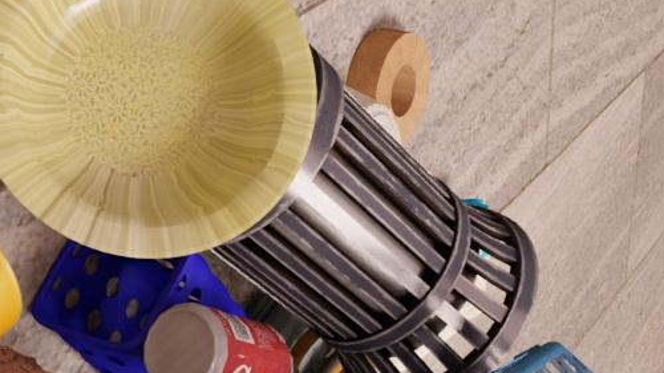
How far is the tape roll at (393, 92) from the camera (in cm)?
99.6
